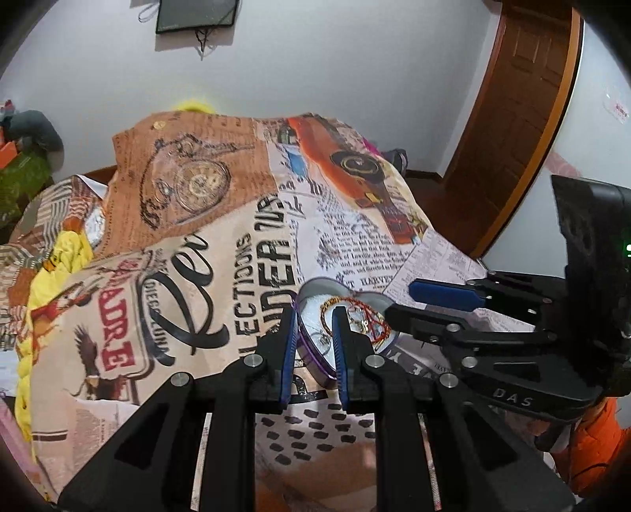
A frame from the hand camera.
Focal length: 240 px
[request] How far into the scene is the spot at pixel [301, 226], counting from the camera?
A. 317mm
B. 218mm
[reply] A. 317mm
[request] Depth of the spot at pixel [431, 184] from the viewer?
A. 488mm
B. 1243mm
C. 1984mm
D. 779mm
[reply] C. 1984mm
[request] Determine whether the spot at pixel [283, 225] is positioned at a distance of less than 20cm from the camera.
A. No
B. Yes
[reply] A. No
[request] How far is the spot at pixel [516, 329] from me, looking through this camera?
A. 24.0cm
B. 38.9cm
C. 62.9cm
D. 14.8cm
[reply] A. 24.0cm
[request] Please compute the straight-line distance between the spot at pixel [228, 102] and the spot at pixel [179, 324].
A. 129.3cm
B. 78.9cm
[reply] A. 129.3cm
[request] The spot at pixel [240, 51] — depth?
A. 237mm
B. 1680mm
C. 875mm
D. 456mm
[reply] C. 875mm
